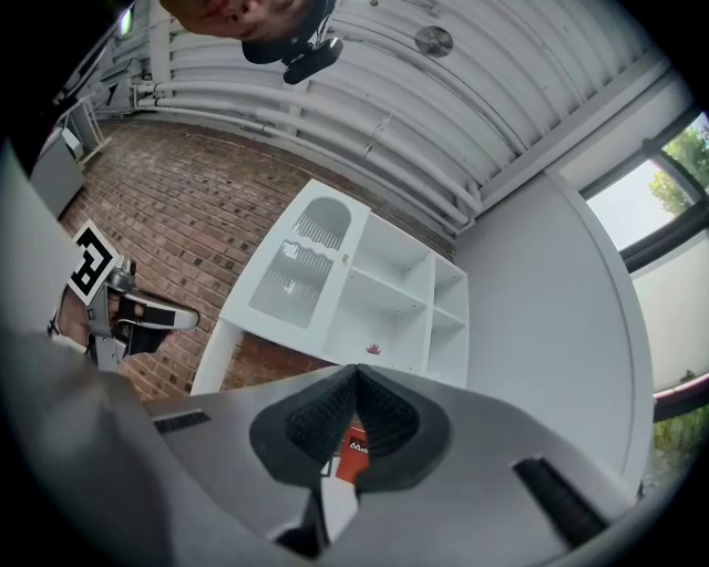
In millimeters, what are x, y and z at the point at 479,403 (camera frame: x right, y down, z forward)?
(52, 52, 53)

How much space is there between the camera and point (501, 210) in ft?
3.697

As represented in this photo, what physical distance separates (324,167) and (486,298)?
1.620m

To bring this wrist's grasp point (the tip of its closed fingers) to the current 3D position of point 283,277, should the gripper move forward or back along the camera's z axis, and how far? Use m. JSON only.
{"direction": "forward", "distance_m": 0.381}

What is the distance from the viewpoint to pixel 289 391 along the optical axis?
72 mm

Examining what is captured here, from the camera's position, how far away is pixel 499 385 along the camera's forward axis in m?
0.682

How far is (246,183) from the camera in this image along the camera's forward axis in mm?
889

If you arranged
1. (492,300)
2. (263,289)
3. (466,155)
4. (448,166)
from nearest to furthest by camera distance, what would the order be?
1. (263,289)
2. (492,300)
3. (466,155)
4. (448,166)

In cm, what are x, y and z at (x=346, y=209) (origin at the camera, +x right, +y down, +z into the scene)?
(-5.0, -31.3, 68.2)

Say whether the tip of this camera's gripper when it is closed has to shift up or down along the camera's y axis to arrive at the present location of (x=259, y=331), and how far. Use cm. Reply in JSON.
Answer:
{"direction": "down", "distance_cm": 7.9}

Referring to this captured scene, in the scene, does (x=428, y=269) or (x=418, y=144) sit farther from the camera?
(x=418, y=144)

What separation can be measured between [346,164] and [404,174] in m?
0.456

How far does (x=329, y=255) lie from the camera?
57.0 centimetres

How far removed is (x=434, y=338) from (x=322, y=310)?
0.745m

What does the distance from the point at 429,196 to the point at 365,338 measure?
3.752ft

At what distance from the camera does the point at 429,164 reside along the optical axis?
97.5 centimetres

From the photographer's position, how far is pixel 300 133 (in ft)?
3.294

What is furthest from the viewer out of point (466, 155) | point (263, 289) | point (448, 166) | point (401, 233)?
point (448, 166)

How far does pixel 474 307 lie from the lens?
1083mm

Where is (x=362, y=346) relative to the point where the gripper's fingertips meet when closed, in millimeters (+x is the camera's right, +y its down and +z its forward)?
(30, 245, 655)

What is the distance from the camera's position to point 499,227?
1.110m

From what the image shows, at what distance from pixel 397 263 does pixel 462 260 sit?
82.4 cm

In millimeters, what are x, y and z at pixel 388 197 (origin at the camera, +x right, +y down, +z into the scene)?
(267, -754, 1373)

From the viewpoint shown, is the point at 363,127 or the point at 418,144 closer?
the point at 363,127

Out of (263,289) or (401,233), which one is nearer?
(263,289)

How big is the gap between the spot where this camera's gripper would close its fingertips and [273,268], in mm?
463

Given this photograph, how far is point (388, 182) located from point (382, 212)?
0.246 meters
